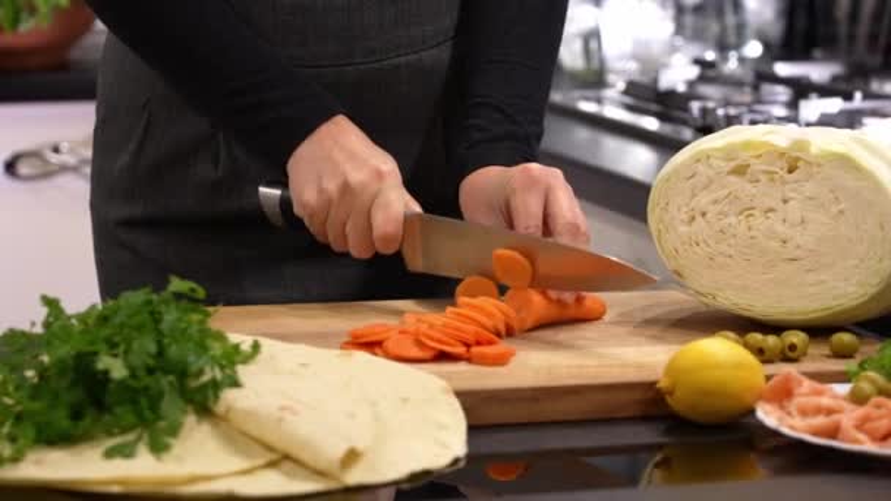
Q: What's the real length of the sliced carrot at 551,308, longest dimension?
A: 0.08 metres
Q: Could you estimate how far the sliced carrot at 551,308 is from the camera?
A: 2.06 metres
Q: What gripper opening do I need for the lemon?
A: 0.06 metres
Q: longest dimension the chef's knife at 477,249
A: 0.33 metres
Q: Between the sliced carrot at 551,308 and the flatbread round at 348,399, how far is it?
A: 0.34 metres
